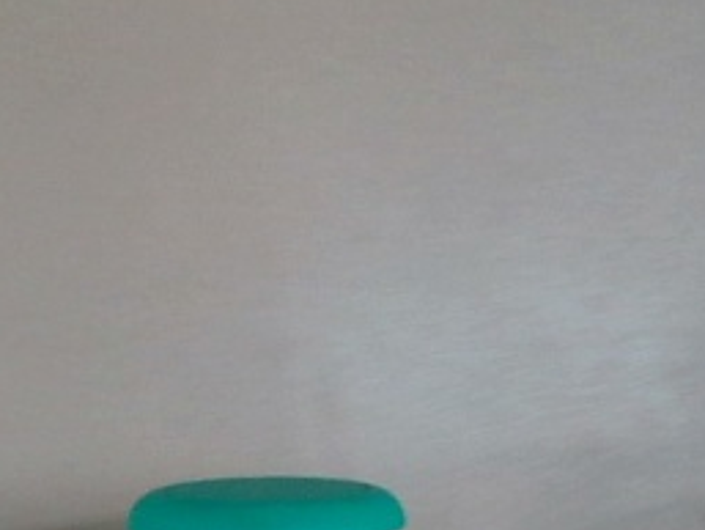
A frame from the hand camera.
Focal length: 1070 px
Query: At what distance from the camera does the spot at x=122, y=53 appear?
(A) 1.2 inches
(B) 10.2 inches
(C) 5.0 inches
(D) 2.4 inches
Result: B
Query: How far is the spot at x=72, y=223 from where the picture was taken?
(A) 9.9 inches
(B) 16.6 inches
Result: A
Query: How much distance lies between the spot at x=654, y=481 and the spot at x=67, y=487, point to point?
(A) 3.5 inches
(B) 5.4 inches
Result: B
